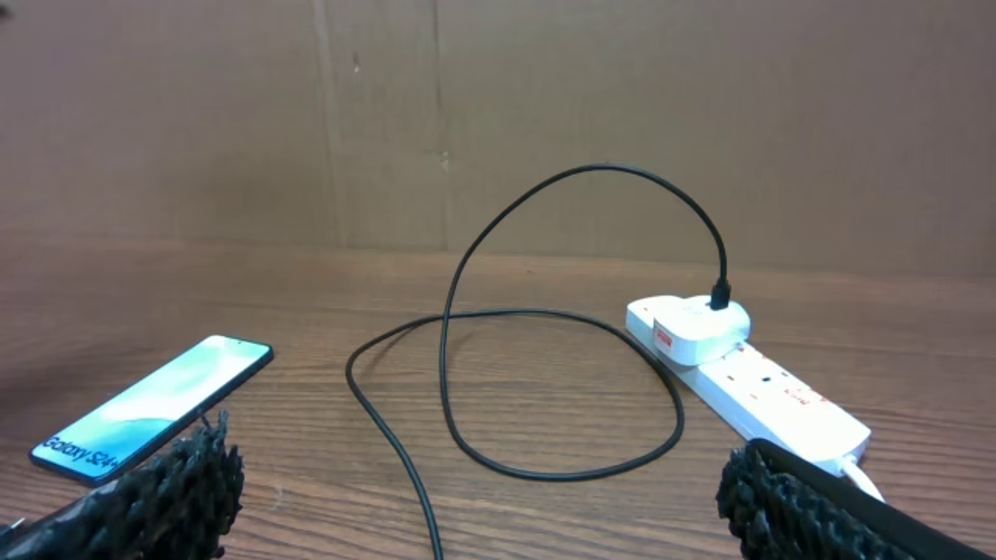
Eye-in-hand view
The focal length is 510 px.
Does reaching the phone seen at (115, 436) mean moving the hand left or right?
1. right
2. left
2. left
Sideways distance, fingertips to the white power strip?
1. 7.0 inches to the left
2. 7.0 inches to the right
2. 7.0 inches to the right
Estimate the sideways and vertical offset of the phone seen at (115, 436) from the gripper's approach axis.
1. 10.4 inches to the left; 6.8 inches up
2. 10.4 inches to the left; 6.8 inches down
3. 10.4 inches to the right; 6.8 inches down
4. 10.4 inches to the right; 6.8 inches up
2. 10.4 inches to the left; 6.8 inches down
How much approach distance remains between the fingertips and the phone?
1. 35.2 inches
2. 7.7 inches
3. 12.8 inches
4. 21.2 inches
2. 7.7 inches
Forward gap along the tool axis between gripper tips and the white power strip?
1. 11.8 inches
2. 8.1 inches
2. 8.1 inches
